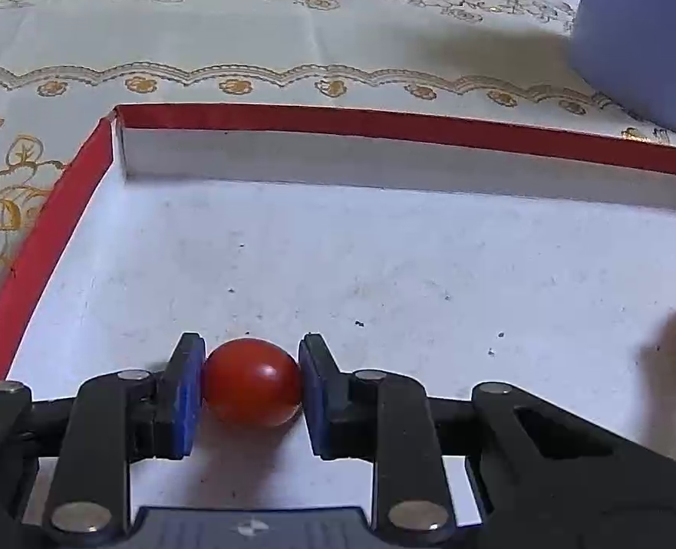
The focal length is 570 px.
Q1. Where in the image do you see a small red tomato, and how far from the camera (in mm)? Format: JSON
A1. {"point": [252, 382], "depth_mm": 139}

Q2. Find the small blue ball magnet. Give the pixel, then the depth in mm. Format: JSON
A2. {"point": null, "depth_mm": null}

